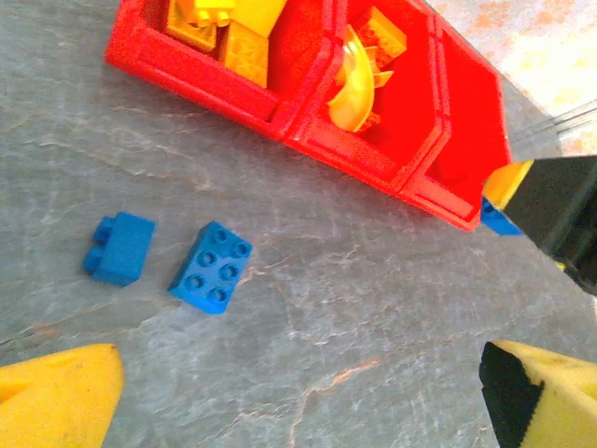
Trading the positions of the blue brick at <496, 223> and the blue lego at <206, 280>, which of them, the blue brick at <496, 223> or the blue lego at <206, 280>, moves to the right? the blue lego
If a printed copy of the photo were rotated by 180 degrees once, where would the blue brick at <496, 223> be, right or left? left
